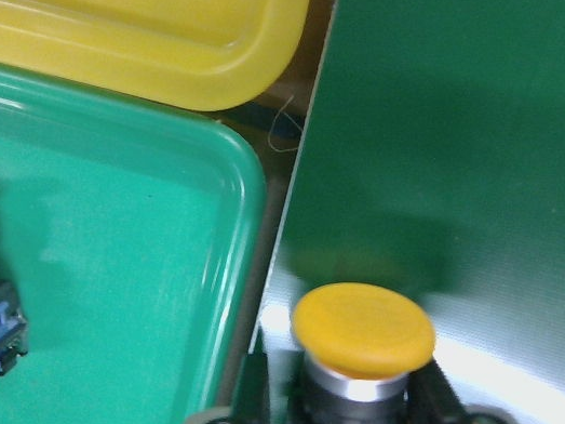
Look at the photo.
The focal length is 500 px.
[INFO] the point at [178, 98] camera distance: 18 centimeters.
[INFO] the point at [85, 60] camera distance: 18 centimeters.
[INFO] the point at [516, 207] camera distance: 14 centimeters.
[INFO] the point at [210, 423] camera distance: 11 centimeters.
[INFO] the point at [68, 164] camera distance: 22 centimeters.
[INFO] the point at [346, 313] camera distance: 13 centimeters.
